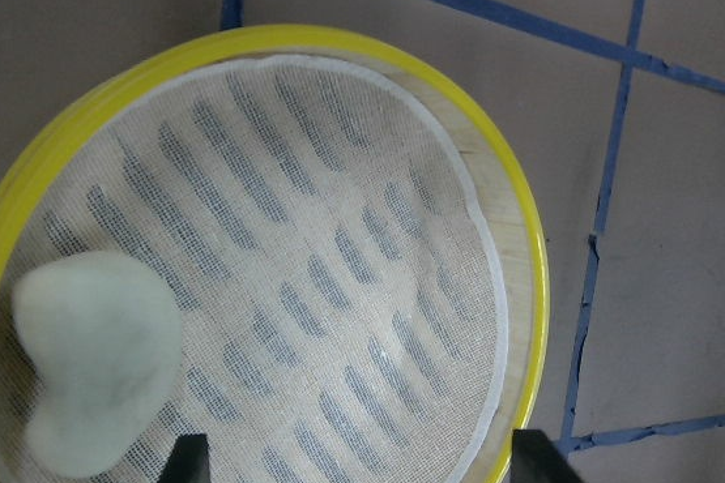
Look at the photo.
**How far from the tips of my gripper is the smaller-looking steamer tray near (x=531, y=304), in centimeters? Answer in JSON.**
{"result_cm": 13.6}

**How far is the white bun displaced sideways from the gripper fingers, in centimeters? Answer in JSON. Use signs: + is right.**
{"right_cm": -8.1}

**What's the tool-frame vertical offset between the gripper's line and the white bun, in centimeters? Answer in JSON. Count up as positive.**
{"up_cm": 1.4}

